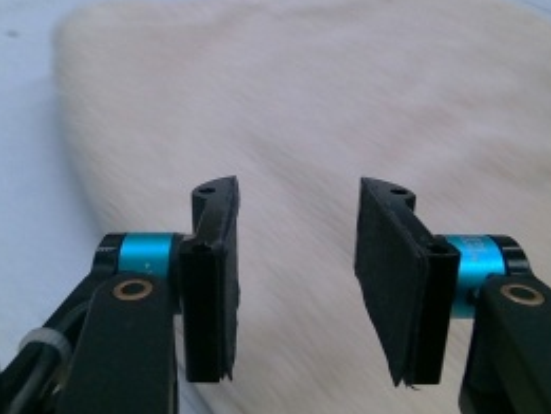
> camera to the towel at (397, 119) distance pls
0.247 m.
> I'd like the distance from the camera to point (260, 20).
0.296 m.
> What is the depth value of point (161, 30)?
0.271 m.
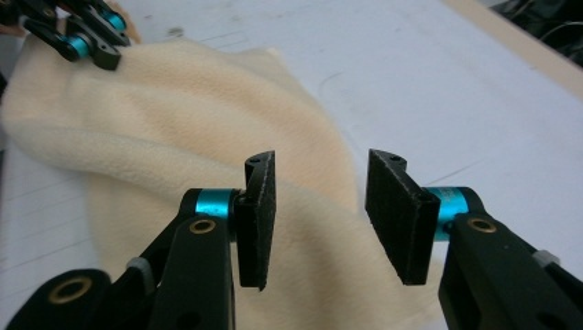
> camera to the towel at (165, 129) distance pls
0.218 m.
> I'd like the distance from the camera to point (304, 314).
0.169 m.
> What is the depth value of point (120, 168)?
0.181 m.
